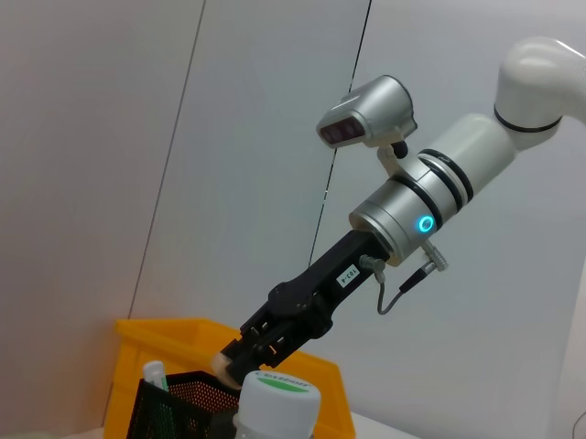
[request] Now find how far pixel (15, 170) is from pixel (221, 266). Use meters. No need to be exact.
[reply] about 0.32 m
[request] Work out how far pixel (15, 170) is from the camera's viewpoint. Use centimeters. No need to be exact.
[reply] about 44 cm
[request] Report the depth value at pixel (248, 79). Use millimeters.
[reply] about 698 mm
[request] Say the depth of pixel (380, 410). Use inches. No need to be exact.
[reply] about 35 in
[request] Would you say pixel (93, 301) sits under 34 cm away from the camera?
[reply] no
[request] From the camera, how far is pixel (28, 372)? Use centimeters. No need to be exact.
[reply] about 49 cm
